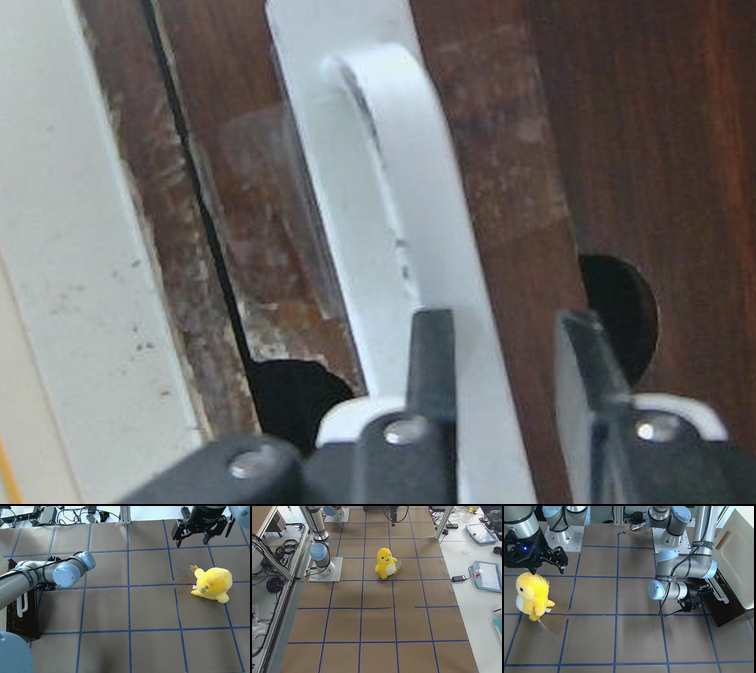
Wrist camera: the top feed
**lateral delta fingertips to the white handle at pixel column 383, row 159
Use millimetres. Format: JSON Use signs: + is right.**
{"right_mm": -23}

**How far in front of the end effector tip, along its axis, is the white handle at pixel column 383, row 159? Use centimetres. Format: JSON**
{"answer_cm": 0.6}

